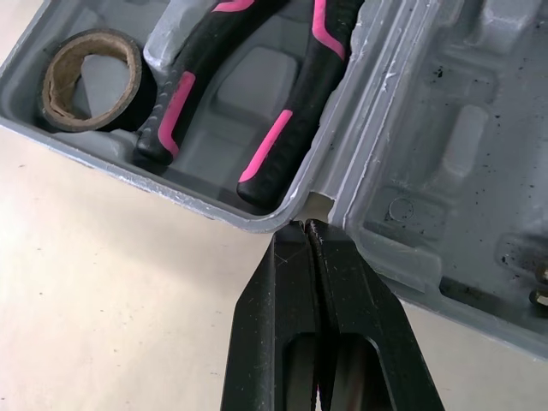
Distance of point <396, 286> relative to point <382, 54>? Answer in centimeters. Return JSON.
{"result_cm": 7.3}
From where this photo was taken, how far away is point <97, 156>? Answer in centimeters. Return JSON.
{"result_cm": 11.1}
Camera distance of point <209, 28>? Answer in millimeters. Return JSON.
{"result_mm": 121}
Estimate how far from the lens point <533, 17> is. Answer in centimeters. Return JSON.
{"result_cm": 11.1}
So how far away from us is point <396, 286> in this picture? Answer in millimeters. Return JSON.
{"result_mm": 89}
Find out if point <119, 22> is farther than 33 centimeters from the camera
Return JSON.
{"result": false}
